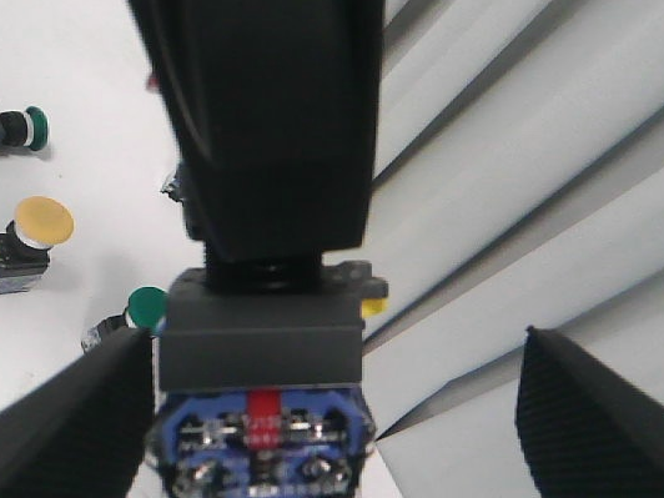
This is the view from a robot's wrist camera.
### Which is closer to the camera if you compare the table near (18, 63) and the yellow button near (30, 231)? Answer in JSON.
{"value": "yellow button"}

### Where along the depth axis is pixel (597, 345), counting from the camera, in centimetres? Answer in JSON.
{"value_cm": 49.0}

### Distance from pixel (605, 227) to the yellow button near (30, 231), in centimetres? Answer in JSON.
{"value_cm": 40.5}

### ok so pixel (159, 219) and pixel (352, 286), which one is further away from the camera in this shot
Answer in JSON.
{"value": "pixel (159, 219)"}

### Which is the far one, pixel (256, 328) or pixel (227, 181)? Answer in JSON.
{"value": "pixel (256, 328)"}

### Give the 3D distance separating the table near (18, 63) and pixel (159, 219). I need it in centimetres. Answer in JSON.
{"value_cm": 19.9}

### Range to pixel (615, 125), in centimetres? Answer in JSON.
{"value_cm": 46.2}

